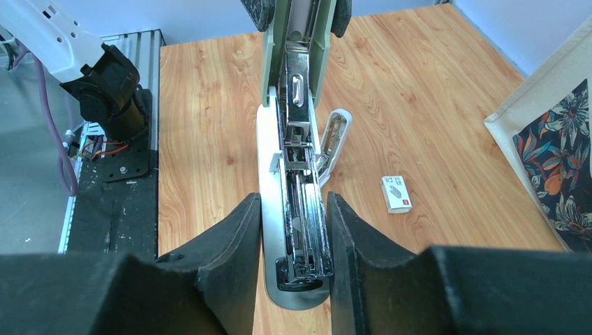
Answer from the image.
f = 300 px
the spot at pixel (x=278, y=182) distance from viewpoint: 13.1 cm
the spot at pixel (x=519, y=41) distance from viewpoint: 61.2 cm
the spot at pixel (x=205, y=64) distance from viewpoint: 62.4 cm
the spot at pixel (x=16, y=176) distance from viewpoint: 47.3 cm
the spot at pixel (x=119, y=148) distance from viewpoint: 49.0 cm
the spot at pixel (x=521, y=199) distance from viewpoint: 44.1 cm
